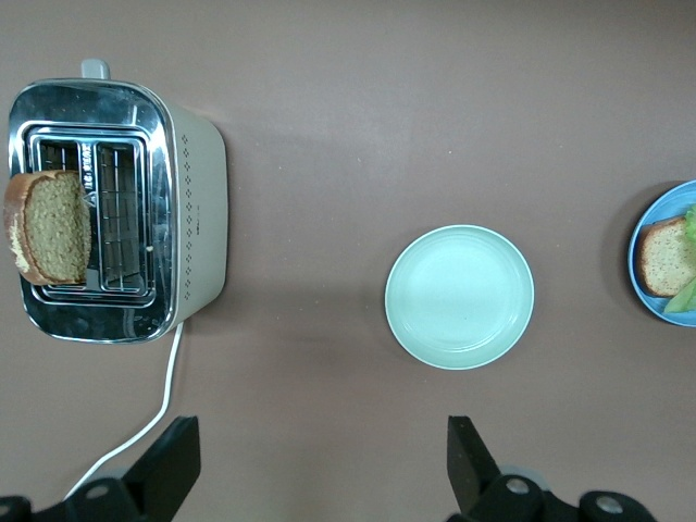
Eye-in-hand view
**What translation, in millimeters, carries the fingertip point onto the toaster? Express it along the camera axes: x forward, y left, z up.**
219, 176, 159

**How is the bread slice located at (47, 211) positioned relative to the gripper's fingertips? Answer with x, y, z in millimeters, where the camera axes are x forward, y left, z up.**
204, 258, 110

